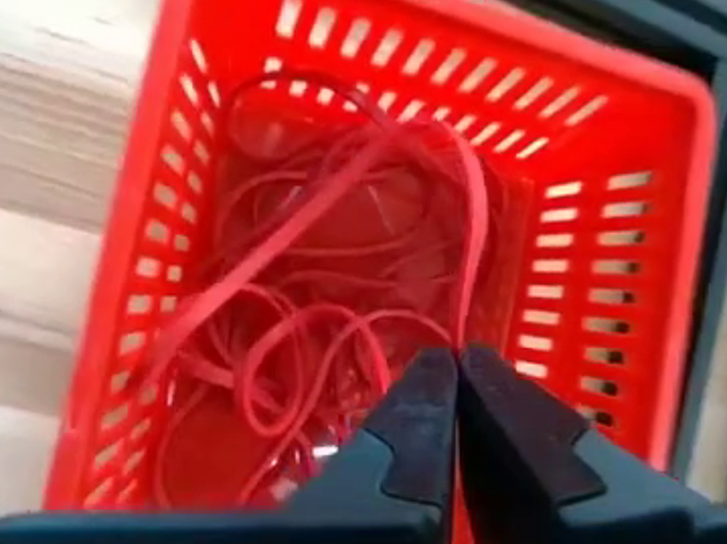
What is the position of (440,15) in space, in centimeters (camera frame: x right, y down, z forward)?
(1.5, -5.0, 12.6)

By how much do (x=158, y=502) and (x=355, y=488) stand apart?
116mm

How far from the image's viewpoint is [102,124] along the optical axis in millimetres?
162

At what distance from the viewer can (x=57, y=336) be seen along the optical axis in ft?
0.52

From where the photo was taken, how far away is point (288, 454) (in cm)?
16.9

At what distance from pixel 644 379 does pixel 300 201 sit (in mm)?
92

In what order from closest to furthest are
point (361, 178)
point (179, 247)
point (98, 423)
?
point (98, 423)
point (179, 247)
point (361, 178)

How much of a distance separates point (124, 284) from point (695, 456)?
6.99 inches

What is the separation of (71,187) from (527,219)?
11.9cm

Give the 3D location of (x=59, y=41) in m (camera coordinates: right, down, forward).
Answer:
(-0.073, -0.056, 0.160)

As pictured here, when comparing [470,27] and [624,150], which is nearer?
[470,27]

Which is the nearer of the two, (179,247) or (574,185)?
(179,247)

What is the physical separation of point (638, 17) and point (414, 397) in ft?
0.49

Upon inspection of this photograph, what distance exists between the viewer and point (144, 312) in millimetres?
132

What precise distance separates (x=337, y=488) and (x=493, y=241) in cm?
13.0

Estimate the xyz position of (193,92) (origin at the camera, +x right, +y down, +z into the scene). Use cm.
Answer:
(-3.3, -3.5, 13.0)

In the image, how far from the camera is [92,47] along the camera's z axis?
0.532 feet

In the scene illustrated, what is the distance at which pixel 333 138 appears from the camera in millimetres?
171

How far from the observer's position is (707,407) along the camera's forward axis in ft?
0.66

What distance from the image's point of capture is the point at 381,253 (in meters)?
0.17

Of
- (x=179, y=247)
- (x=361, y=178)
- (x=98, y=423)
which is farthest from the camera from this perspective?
(x=361, y=178)

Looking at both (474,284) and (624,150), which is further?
(474,284)

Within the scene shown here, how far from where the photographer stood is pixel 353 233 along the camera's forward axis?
174 millimetres
